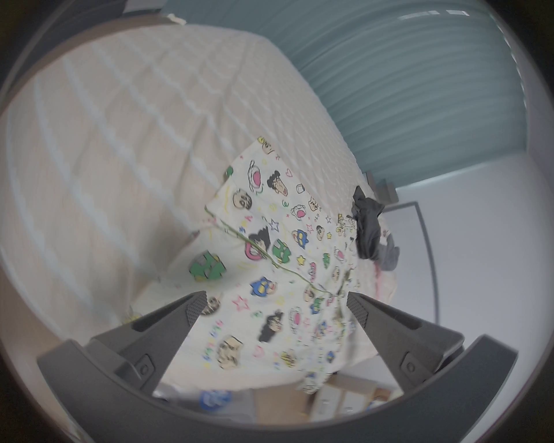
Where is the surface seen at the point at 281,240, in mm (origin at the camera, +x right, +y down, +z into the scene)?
(9, 38, 297)

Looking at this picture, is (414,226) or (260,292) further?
(414,226)

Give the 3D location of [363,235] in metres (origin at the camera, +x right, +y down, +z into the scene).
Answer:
(0.425, 0.069, 0.666)

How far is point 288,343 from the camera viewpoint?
0.801 ft

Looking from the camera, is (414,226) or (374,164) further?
(374,164)

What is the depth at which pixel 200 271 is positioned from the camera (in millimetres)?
174

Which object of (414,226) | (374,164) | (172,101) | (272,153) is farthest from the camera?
(374,164)

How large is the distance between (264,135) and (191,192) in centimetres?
24.2

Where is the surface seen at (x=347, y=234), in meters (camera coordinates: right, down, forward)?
(0.270, 0.048, 0.540)

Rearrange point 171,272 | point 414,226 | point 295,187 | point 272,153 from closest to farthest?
point 171,272, point 272,153, point 295,187, point 414,226

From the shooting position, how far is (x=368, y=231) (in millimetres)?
662

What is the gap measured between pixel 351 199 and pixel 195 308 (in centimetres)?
80.7

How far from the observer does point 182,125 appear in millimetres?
189

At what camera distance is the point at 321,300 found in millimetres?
342

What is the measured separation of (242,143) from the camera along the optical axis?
0.280 m

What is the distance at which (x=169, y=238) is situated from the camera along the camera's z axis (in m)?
0.159

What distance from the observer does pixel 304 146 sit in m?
0.484

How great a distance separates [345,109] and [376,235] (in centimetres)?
118.1

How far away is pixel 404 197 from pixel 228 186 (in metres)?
2.002

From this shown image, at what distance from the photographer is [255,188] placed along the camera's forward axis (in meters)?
0.279

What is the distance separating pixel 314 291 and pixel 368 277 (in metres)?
0.578

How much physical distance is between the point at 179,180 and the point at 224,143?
118mm
